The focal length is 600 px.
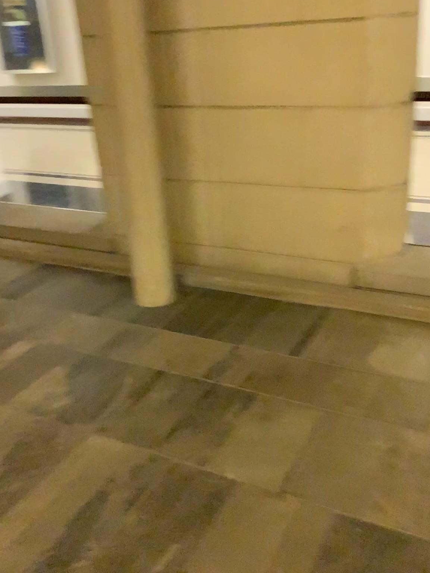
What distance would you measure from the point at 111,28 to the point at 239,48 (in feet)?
2.25

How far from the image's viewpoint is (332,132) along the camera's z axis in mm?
2912

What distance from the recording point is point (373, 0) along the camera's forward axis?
2.59 metres

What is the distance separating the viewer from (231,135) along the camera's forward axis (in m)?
3.18

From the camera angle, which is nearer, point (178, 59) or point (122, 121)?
point (122, 121)

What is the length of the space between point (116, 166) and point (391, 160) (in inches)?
64.9

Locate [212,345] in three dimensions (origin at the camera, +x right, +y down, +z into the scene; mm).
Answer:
(-15, 266, 2725)

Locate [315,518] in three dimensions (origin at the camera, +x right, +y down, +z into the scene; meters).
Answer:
(0.29, 0.68, 1.77)

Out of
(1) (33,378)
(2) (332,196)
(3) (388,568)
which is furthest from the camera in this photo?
(2) (332,196)

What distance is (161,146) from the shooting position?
3.38 m

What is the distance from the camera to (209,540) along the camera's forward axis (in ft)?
5.64

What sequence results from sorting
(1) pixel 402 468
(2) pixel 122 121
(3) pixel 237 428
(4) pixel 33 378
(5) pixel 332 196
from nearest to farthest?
(1) pixel 402 468, (3) pixel 237 428, (4) pixel 33 378, (2) pixel 122 121, (5) pixel 332 196

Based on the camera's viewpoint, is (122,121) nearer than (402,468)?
No

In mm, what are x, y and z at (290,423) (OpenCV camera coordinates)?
(271, 494, 2173)

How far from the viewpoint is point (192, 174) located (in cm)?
340

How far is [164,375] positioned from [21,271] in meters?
1.59

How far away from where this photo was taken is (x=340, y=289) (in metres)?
3.08

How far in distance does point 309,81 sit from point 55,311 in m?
1.74

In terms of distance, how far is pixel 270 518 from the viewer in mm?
1779

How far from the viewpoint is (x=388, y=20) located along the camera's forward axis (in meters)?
2.62

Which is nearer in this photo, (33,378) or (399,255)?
(33,378)

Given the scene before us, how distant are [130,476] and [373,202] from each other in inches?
70.6

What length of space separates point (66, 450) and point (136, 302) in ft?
3.72
